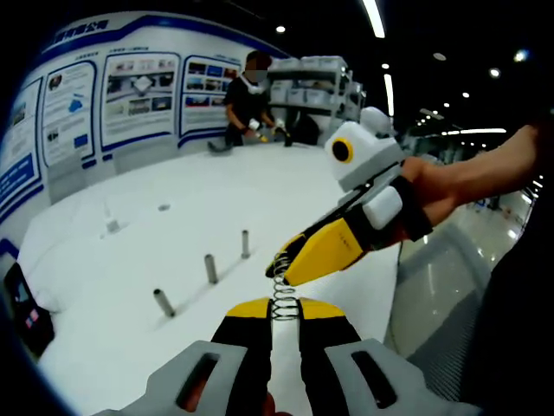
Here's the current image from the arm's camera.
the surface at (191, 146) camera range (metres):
2.09
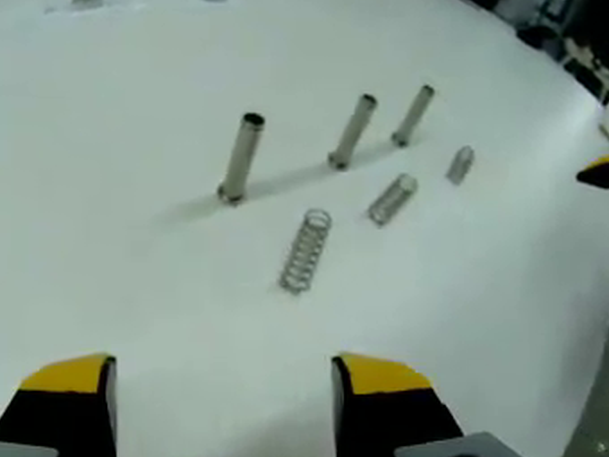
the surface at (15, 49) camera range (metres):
0.23
